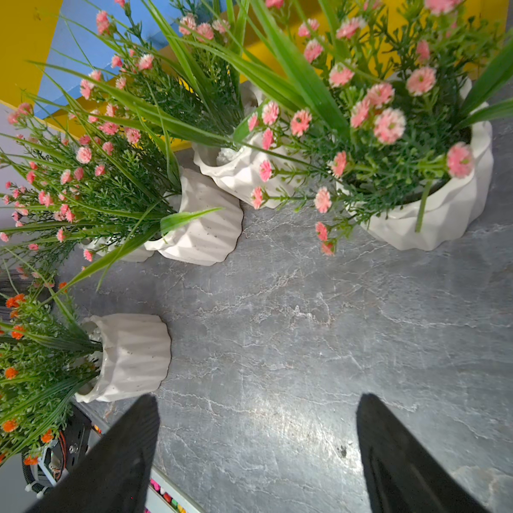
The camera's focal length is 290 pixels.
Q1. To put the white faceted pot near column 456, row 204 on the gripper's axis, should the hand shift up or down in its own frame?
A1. Up.

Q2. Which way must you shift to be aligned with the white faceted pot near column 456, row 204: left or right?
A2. Right.

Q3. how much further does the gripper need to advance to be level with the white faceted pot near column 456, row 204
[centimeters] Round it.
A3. 9 cm.

